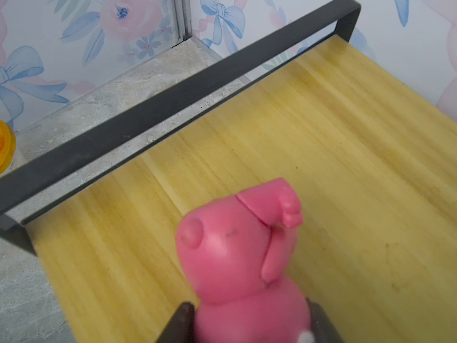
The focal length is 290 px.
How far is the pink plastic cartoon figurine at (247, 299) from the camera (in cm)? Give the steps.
Actual size ~ 3.1 cm
Edge pixels: (199, 306), (302, 293)
Size in pixels = sqrt((302 - 199)**2 + (306 - 293)**2) = 104 px
Depth = focal length * actual size / size in pixels = 290 * 3.1 / 104 = 8.6 cm
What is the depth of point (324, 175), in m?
0.137
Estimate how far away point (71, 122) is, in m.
0.561
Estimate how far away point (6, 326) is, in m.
0.386
